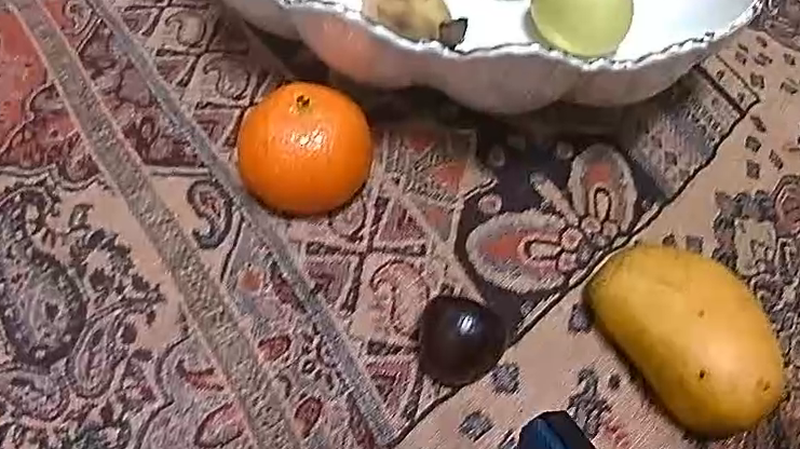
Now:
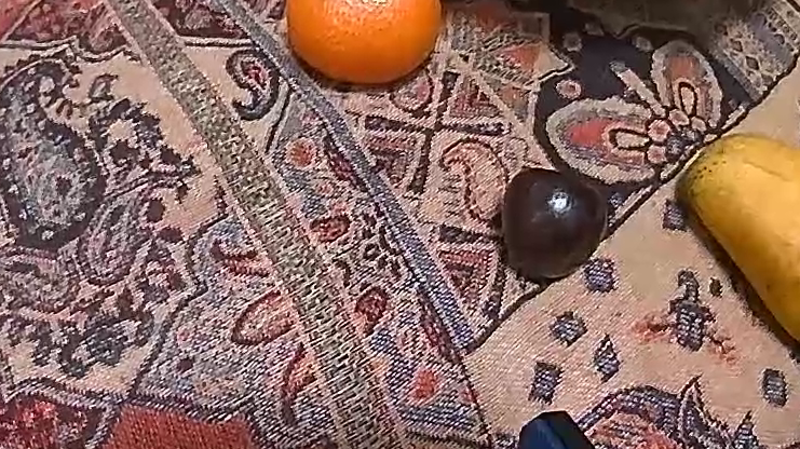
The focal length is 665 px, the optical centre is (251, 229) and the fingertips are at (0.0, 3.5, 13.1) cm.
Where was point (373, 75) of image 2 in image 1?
[312, 206]
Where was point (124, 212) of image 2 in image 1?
[103, 334]
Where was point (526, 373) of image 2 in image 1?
out of view
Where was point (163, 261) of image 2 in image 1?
[137, 377]
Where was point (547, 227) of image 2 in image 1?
[456, 345]
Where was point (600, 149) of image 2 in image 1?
[515, 261]
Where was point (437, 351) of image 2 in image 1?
out of view
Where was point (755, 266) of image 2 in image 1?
[648, 364]
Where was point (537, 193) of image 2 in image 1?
[448, 317]
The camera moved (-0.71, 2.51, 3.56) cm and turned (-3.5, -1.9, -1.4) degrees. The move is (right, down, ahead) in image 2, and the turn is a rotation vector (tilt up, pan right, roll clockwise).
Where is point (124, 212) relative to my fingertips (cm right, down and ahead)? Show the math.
In image 1: (103, 334)
Lens distortion: small
Without the rotation = (103, 334) rotated by (3.5, 1.9, 1.4) degrees = (125, 289)
Parallax in y = 289 - 212 = 77 px
Pixels from centre = 289 - 229 = 60 px
Depth = (focal length · move down - pixels from centre · move ahead) / parallax = (665 · 2.51 - 60 · 3.56) / 77 = (1669.15 - 213.6) / 77 = 1455.55 / 77 = 18.9 cm
Right of the camera = (x - centre x) · depth / focal length = (124 - 251) · 18.9 / 665 = -3.6 cm
Down from the camera = (y - centre y) · depth / focal length = (212 - 229) · 18.9 / 665 = -0.5 cm
From the fingertips = (right, down, depth) - fingertips = (-3.6, -0.5, 18.9) - (0.0, 3.5, 13.1) = (-3.6, -4.0, 5.8) cm
Is that point where the fingertips would close? no
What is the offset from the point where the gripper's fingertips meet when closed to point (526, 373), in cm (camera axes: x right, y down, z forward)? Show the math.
In image 1: out of view, so can't triangulate
Depth by eye ≈ 14.9 cm
Right of the camera ≈ 6.7 cm
Down from the camera ≈ 3.5 cm
From the fingertips = (right, down, depth) - fingertips = (6.7, 3.5, 14.9) - (0.0, 3.5, 13.1) = (6.7, 0.0, 1.8) cm
Is that point where the fingertips would close? no
